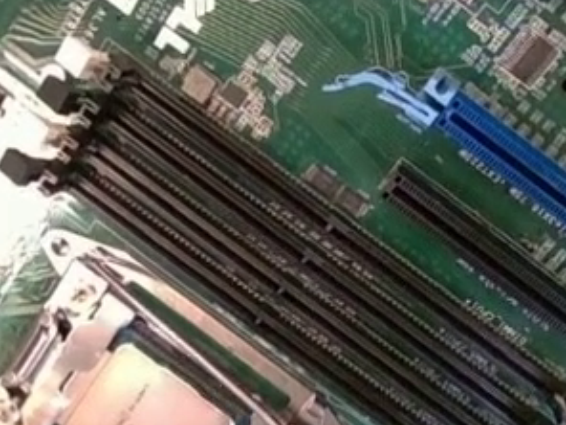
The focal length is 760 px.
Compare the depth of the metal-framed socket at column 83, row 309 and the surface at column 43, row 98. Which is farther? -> the metal-framed socket at column 83, row 309
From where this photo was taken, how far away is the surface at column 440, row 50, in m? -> 0.175 m
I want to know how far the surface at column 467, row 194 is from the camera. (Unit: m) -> 0.180 m
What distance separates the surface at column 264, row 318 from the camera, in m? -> 0.191 m
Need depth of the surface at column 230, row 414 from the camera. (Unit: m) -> 0.196 m
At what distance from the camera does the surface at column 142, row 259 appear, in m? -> 0.198 m
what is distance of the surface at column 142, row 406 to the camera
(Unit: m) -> 0.200 m
